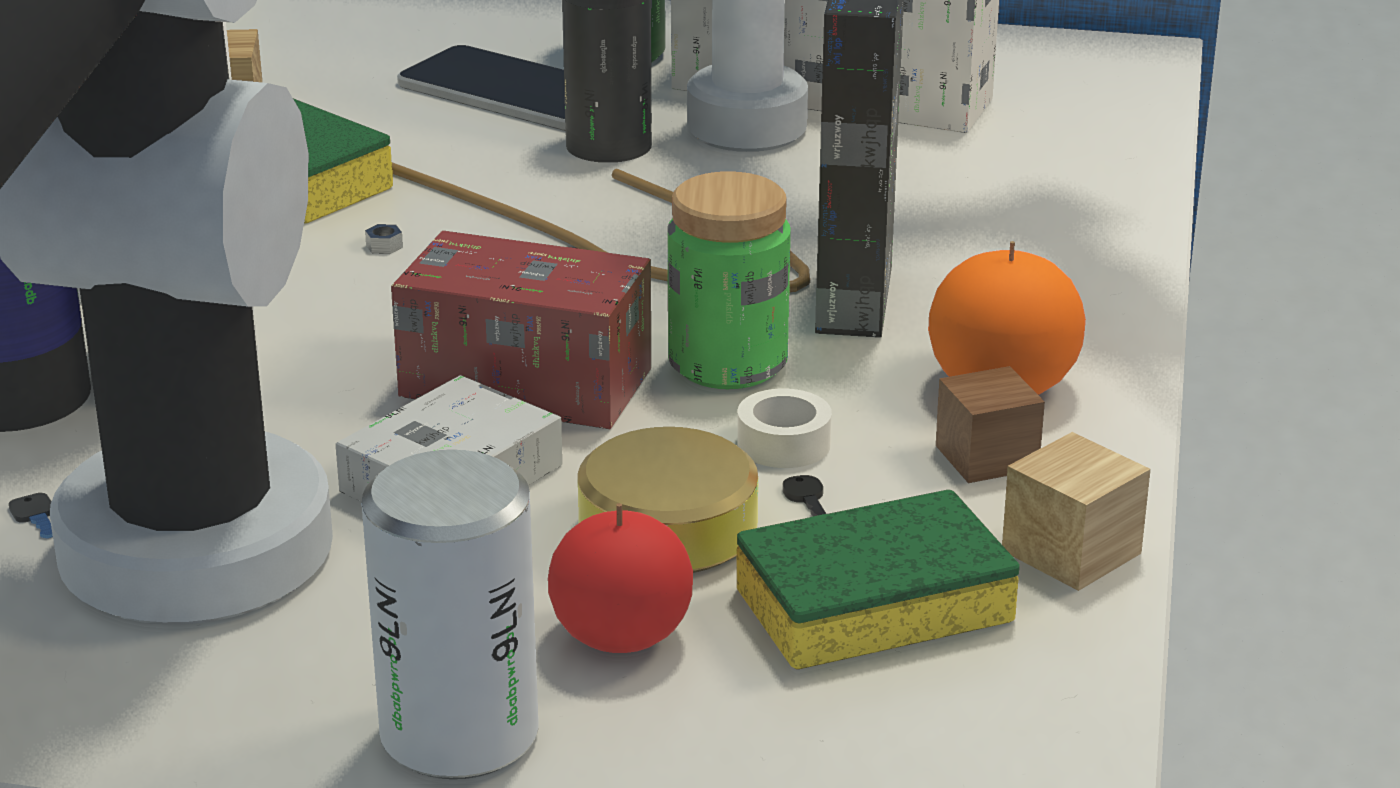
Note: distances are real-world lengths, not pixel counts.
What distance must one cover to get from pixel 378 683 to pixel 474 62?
0.758 metres

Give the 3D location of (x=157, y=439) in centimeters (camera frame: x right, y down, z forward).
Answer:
(-23.8, 2.0, 106.0)

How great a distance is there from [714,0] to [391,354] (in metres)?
0.362

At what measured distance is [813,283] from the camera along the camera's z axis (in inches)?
54.28

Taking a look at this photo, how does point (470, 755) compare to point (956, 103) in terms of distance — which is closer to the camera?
point (470, 755)

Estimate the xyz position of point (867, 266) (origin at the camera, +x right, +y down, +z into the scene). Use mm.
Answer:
(90, -69, 1300)

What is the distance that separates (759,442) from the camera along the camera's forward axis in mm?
1197

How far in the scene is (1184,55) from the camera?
169.1 cm

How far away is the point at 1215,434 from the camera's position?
9.684 ft

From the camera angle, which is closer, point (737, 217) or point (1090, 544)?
point (1090, 544)

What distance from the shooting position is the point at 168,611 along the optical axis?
1.072 m

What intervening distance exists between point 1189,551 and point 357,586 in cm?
176.6

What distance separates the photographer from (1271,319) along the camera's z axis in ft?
10.559

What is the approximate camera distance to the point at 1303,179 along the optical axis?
3.616 m

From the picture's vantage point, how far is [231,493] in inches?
42.70

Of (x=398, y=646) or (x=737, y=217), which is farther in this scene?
(x=737, y=217)

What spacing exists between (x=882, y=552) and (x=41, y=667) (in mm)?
372
